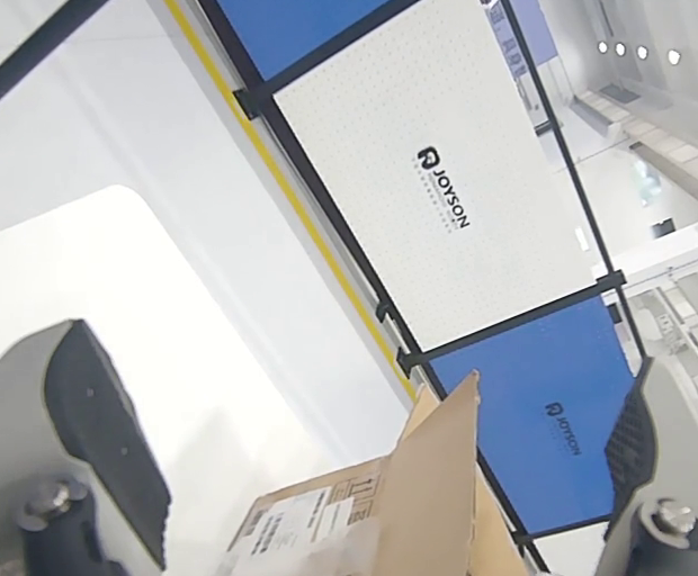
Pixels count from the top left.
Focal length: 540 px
Q1. How far does pixel (424, 35) lie from the point of view of this shot? Answer in cm. A rough figure will do. Tell me briefly.
A1. Pixel (424, 35) appears at a camera distance of 226 cm.

Q2. Estimate the camera's range to pixel (413, 156). Answer in cm. A rough figure will do. Tell me briefly.
A2. From the lens, pixel (413, 156) is about 250 cm away.

Q3. depth of pixel (590, 10)
Answer in cm. A rough figure will do. Tell me briefly.
A3. Pixel (590, 10) is at a depth of 596 cm.

Q4. Is the camera more than 500 cm away from pixel (461, 313)?
A4. No

Q5. What's the camera depth reading for pixel (59, 167)? Answer in cm. A rough figure will do. Tell me briefly.
A5. Pixel (59, 167) lies at roughly 141 cm from the camera.

Q6. Pixel (282, 359) further away than pixel (551, 359)?
A6. No

Q7. Estimate the real-world distance between pixel (282, 359) and pixel (59, 167). Answer in cm. A rough figure will do. Tell me briefly.
A7. A straight line from pixel (282, 359) to pixel (59, 167) would be 94 cm long.

